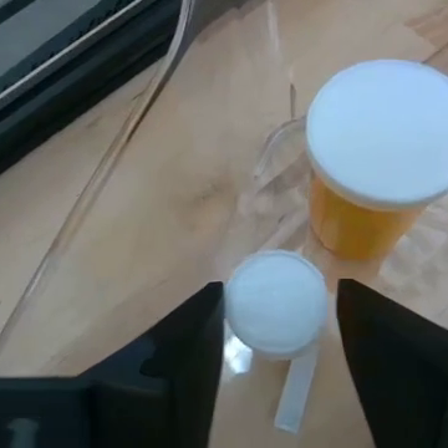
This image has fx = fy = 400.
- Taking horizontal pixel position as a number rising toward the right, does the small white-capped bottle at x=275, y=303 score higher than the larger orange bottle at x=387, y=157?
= no
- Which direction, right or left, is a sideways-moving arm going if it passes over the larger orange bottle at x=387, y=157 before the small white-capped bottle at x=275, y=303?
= left
